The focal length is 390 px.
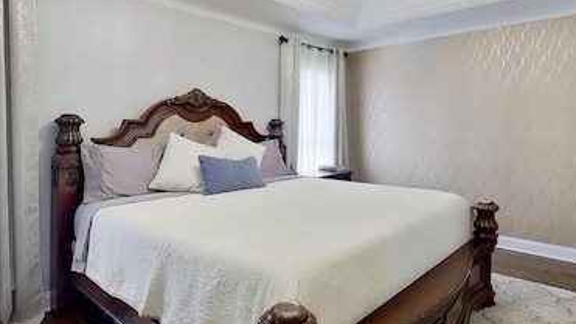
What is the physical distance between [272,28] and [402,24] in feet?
4.59

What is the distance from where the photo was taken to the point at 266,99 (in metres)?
4.22

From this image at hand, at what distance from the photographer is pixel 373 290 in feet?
5.54

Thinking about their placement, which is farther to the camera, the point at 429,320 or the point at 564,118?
the point at 564,118

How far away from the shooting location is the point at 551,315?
245 cm

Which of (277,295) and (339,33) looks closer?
(277,295)

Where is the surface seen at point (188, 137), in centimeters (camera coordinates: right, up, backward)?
(-84, 23, -349)

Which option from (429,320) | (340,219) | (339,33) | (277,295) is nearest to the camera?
(277,295)

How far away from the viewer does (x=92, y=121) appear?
3062 millimetres

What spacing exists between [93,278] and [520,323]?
2.56 meters

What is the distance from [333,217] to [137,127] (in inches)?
74.7

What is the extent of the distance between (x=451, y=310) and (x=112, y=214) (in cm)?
190

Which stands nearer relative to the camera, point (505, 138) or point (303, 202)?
point (303, 202)

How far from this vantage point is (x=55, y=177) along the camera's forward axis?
2837 millimetres

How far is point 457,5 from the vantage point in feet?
10.8

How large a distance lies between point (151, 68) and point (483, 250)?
2895 millimetres

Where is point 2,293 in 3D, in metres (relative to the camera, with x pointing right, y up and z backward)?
(-1.67, -0.76, -2.57)

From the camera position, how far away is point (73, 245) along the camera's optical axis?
2734 mm

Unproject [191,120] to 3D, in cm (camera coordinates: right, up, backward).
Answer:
(-83, 39, -354)

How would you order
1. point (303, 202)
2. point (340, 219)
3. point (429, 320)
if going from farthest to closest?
point (303, 202) > point (340, 219) > point (429, 320)

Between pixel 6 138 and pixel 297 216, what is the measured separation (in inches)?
72.5

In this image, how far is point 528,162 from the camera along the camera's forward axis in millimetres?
3622

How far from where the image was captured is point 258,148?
3.63 metres
